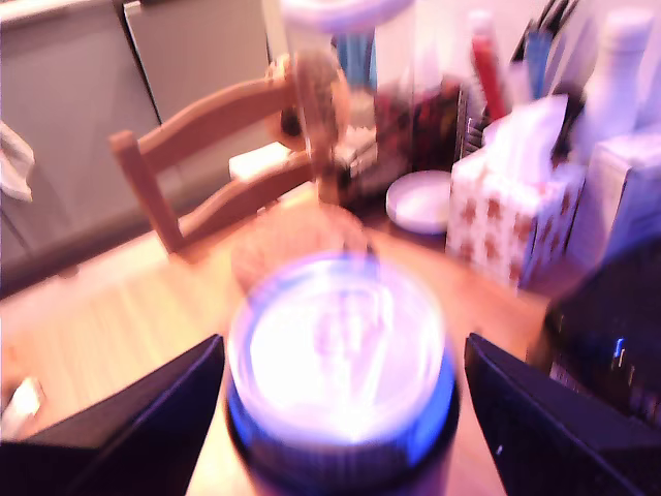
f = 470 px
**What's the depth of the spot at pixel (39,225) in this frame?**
176.4 cm

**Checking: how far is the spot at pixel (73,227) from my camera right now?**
183.9 cm

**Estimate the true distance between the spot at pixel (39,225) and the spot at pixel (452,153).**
164.8 cm

